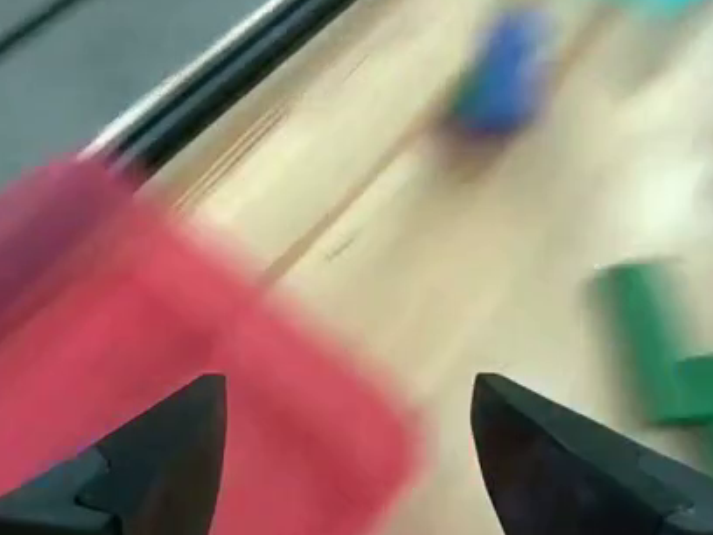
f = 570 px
Tapping the green block located at 633,284 on its right edge sends it which way, away from the centre or toward the centre of the image?
a: toward the centre
b: away from the centre
Answer: a
Rotate the picture 90 degrees clockwise. Does the blue-purple block located at 500,97 end up below or above the green block located at 633,284?
a: below
b: above
Answer: b
If the blue-purple block located at 500,97 gets towed away from the middle of the image, which side goes last, left or right?
a: left
b: right
Answer: a
